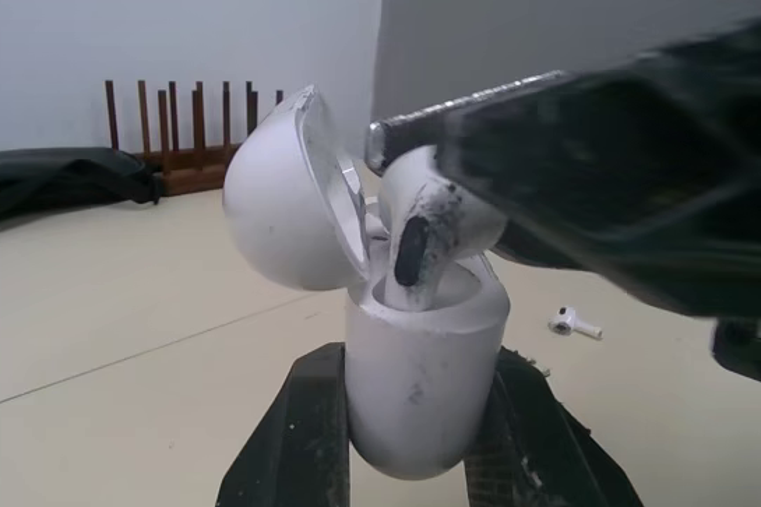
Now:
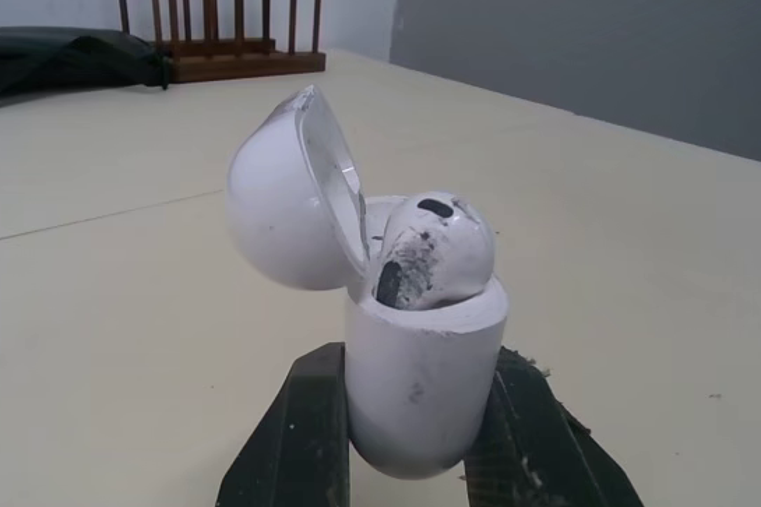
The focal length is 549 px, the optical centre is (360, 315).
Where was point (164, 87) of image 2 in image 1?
[154, 202]
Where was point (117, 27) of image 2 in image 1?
[107, 144]
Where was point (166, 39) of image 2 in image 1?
[155, 151]
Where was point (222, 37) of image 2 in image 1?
[209, 144]
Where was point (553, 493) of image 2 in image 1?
on the gripper
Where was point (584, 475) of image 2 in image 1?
on the gripper
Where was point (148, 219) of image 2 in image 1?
[150, 347]
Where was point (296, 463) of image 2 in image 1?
on the gripper
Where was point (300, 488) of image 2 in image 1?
on the gripper
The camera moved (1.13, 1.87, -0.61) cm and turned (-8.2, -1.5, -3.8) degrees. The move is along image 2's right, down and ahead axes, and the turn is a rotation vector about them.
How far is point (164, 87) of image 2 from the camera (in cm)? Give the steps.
Match in image 1: (154, 202)
Lens distortion: small
With the camera's turn undone = (154, 202) rotated by (8.2, 1.5, 3.8) degrees = (173, 105)
Shift in y = 105 − 87 = 18 px
Pixels from centre = 105 − 315 = -210 px
Depth = (focal length × move down − pixels from centre × move ahead) ÷ shift = (549 × 1.87 − (-210) × (-0.61)) ÷ 18 = (1026.63 − 128.1) ÷ 18 = 898.53 ÷ 18 = 49.9 cm
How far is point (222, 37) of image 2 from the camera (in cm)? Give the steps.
Match in image 1: (209, 144)
Lens distortion: small
With the camera's turn undone = (209, 144) rotated by (8.2, 1.5, 3.8) degrees = (231, 45)
Shift in x = 231 − 222 = 9 px, too small to triangulate
Depth ≈ 58.9 cm
